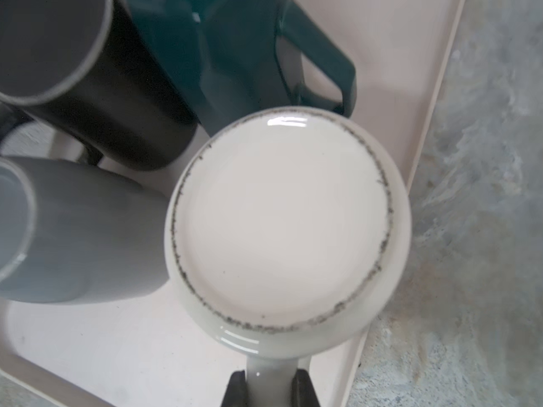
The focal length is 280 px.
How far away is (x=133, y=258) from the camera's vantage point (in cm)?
16.9

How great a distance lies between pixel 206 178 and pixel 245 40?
6.8 cm

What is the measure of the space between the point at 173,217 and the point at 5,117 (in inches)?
5.20

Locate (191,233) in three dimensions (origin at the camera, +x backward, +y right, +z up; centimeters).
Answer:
(-9.3, -2.6, -0.9)

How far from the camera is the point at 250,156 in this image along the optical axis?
0.098m

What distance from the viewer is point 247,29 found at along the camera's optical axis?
4.98 inches

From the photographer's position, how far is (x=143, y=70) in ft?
0.519

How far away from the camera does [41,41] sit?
14.4 centimetres

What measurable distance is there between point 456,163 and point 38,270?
0.820 feet

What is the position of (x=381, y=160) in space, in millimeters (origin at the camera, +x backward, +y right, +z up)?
(-88, 34, 12)

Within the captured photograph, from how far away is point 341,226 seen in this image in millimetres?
85

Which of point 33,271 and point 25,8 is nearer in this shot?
point 33,271

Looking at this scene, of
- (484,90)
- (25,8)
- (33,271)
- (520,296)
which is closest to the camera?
(33,271)

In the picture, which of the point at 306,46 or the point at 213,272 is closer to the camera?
the point at 213,272

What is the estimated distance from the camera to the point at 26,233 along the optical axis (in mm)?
119

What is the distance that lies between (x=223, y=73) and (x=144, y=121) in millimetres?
69

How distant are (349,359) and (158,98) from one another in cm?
20.0

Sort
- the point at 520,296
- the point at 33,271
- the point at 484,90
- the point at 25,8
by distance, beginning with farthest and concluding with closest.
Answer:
the point at 484,90 > the point at 520,296 > the point at 25,8 > the point at 33,271

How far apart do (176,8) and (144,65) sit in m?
0.052

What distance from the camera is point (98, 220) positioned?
5.69 inches

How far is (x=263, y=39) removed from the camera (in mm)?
133

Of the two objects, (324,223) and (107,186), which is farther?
(107,186)

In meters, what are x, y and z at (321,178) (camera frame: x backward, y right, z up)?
(-0.090, 0.016, 0.007)
